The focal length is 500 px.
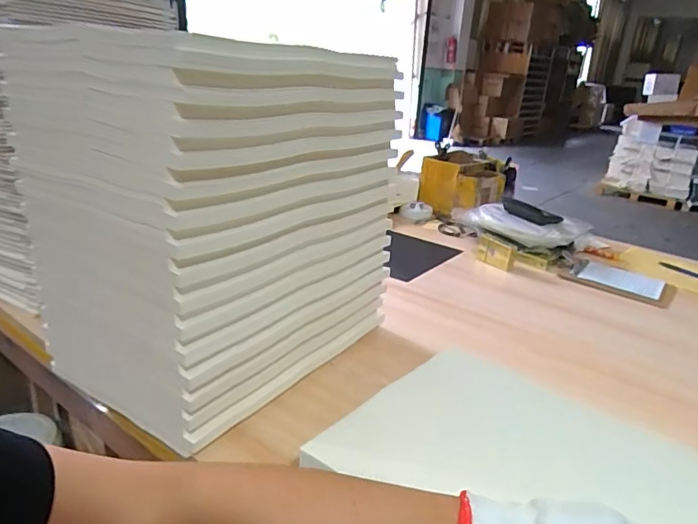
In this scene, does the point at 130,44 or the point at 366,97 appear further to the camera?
the point at 366,97

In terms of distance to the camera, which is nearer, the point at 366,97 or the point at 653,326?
the point at 366,97

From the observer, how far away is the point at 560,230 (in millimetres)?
1128

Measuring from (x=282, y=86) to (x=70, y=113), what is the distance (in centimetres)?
19.7

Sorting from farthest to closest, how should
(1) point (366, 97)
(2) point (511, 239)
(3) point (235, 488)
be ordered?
(2) point (511, 239) > (1) point (366, 97) > (3) point (235, 488)

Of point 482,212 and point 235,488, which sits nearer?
point 235,488

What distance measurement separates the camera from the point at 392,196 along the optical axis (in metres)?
1.437

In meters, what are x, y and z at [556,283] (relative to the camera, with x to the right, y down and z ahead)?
(0.424, 0.044, 1.002)

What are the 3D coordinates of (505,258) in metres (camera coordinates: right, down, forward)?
(0.339, -0.008, 1.070)

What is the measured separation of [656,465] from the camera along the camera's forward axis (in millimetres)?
480

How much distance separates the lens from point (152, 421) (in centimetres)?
56.0

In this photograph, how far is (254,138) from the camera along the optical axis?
1.595 ft

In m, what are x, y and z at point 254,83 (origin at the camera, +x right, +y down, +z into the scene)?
(-0.086, -0.163, 0.469)

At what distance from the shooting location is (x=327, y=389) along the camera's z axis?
66.8cm

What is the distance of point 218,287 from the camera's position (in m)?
0.504

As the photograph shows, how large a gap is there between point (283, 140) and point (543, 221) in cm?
81.7

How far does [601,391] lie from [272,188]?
1.718 ft

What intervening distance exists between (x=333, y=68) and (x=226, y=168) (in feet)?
0.590

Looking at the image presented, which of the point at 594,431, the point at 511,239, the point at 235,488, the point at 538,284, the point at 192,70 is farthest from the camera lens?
the point at 511,239

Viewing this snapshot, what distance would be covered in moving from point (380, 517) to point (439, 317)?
0.527 m

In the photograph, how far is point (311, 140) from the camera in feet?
1.844

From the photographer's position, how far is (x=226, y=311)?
1.708 ft

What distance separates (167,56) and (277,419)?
40.1cm
